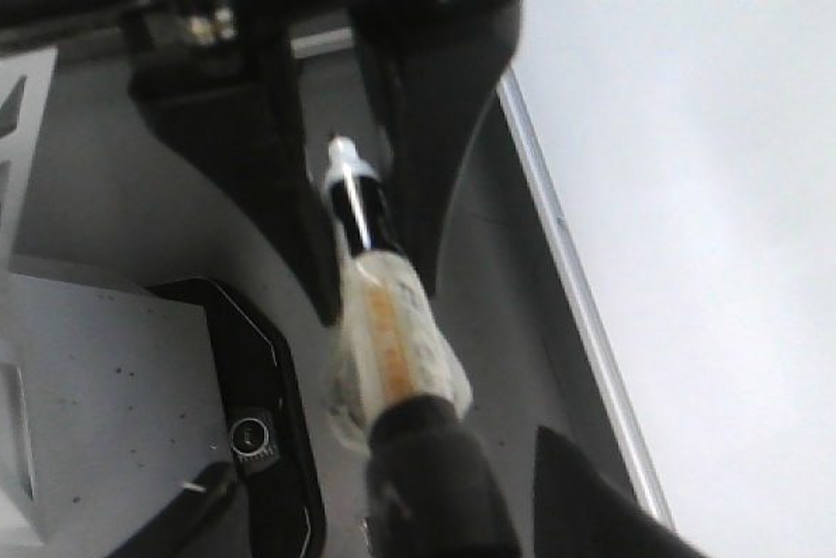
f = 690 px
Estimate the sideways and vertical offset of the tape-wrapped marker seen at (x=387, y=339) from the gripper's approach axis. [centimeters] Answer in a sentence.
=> To line the gripper up with the tape-wrapped marker seen at (x=387, y=339) in its own frame, it should move 0.2 cm to the left and 2.3 cm up.
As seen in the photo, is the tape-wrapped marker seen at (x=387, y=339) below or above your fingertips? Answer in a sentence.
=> In the photo, the tape-wrapped marker seen at (x=387, y=339) is above the fingertips.
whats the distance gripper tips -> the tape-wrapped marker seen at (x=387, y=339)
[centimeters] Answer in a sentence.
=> The separation between the fingertips and the tape-wrapped marker seen at (x=387, y=339) measures 3.1 cm.
